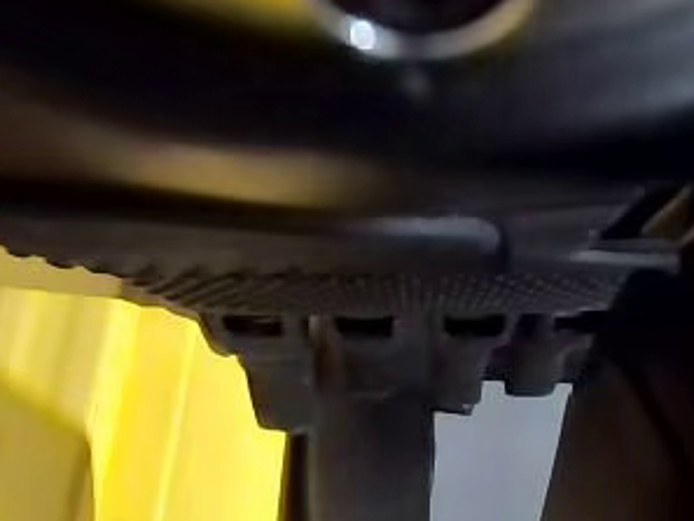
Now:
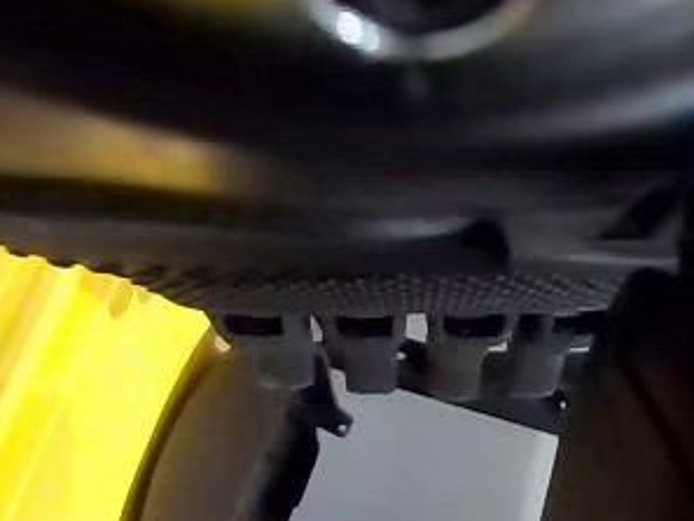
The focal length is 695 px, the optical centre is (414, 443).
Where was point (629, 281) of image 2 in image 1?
on the gripper
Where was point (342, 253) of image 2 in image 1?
on the gripper
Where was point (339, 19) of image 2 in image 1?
moved
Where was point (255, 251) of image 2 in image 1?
on the gripper
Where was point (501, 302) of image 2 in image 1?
on the gripper
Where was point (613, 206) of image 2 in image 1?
on the gripper
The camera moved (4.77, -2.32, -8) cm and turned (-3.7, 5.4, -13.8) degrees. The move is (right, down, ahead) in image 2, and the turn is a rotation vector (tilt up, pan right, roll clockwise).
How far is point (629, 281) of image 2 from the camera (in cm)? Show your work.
In image 1: it moves with the camera, so can't triangulate
Depth ≈ 6.4 cm
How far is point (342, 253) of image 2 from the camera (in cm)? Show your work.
In image 1: it moves with the camera, so can't triangulate
Depth ≈ 6.1 cm
